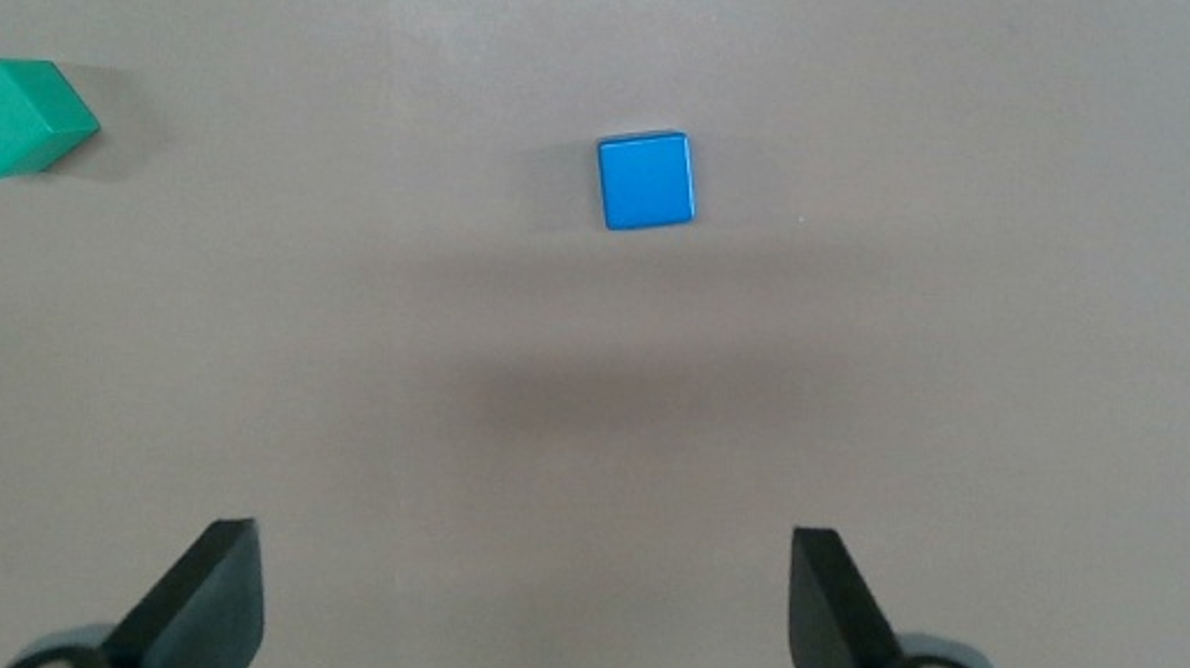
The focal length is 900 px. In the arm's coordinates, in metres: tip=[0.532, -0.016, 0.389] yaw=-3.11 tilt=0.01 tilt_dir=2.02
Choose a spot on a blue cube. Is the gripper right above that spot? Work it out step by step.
Blue cube: pixel (646, 166)
Spot straight below the gripper: (567, 237)
Gap right in the image ≈ 0.045 m
Gap up in the image ≈ 0.046 m
Image right, in the arm's axes = (cos(yaw), sin(yaw)) = (cos(-3.11), sin(-3.11)) = (-1.000, -0.032)
Image up, in the arm's axes = (-sin(yaw), cos(yaw)) = (0.032, -1.000)
Move = gap right · image right + gap up · image up = 0.045 · (-1.000, -0.032) + 0.046 · (0.032, -1.000) = (-0.044, -0.047) m
Goal = tip + move = (0.532, -0.016) + (-0.044, -0.047) = (0.488, -0.063) m
Length of the move = √((-0.044)² + (-0.047)²) = 0.064 m
Lined up (within 0.02 m)? 0.064 ≥ 0.02, so no
